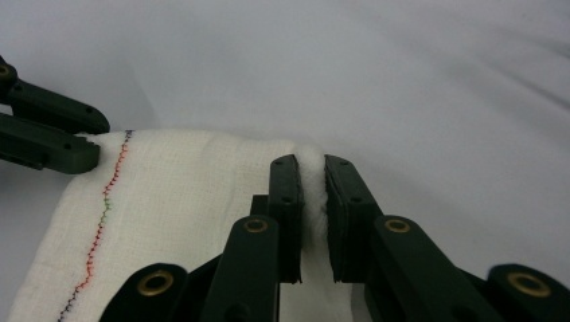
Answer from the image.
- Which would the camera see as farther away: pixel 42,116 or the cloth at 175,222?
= pixel 42,116
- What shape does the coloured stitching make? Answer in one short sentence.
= It makes a narrow zigzag line.
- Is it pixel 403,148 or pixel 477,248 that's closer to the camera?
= pixel 477,248
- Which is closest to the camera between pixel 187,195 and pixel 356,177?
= pixel 356,177
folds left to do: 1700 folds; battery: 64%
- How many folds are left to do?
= 1700 folds
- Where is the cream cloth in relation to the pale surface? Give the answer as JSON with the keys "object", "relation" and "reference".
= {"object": "cream cloth", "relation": "on", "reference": "pale surface"}
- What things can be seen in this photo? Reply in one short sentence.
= There are black gripper fingers, a cream cloth with colourful stitching, and a plain pale surface.
